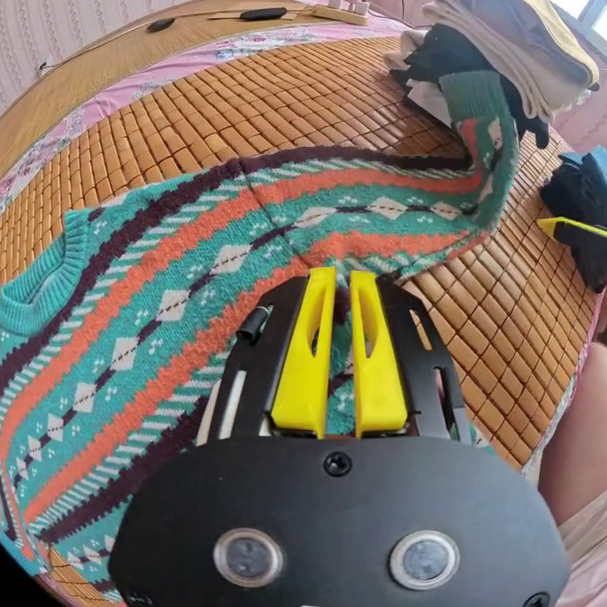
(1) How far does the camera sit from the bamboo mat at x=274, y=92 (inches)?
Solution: The depth is 13.6 in.
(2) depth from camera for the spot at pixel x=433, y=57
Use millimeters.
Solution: Somewhere near 243 mm.
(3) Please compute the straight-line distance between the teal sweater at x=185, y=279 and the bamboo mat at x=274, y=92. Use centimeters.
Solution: Around 36.8 cm, point to point.
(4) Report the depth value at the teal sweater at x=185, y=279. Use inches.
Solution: 9.4 in from the camera.
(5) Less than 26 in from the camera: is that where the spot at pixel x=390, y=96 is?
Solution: Yep
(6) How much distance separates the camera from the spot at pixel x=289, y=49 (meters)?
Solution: Close to 0.400 m.
